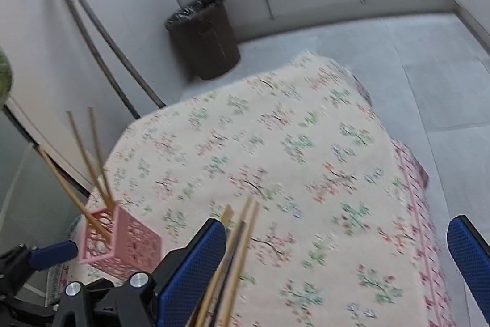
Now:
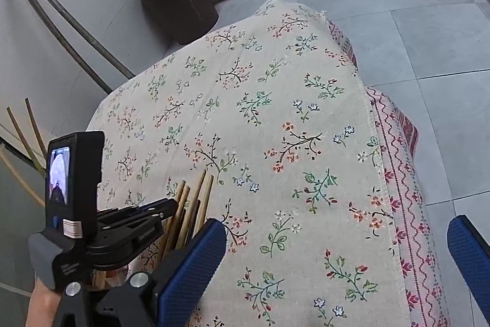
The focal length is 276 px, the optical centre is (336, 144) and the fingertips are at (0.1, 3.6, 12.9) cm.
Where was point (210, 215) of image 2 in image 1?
[254, 235]
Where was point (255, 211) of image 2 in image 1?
[298, 233]
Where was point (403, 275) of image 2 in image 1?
[422, 284]
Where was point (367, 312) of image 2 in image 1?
[394, 313]
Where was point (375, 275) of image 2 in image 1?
[400, 283]
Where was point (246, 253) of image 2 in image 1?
[290, 267]
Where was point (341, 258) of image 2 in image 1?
[372, 270]
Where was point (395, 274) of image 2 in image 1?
[416, 282]
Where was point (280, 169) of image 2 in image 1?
[321, 200]
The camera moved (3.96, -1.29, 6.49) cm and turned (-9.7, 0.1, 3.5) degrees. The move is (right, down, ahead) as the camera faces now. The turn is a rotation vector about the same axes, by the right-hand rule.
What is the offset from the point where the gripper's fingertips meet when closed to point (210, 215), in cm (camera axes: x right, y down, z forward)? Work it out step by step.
Match in image 1: (254, 235)
Lens distortion: too large to triangulate
Depth ~ 26.5 cm
Right of the camera ~ -13.5 cm
Down from the camera ~ 7.5 cm
Offset = (right, down, depth) - fingertips = (-13.5, 7.5, 26.5) - (0.1, 3.6, 12.9) = (-13.6, 3.9, 13.6) cm
Between the fingers? no
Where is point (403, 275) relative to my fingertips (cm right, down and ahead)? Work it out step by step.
Match in image 1: (422, 284)
Lens distortion: too large to triangulate
Depth ~ 19.6 cm
Right of the camera ~ 5.3 cm
Down from the camera ~ 10.4 cm
Offset = (right, down, depth) - fingertips = (5.3, 10.4, 19.6) - (0.1, 3.6, 12.9) = (5.2, 6.8, 6.7) cm
Between the fingers? no
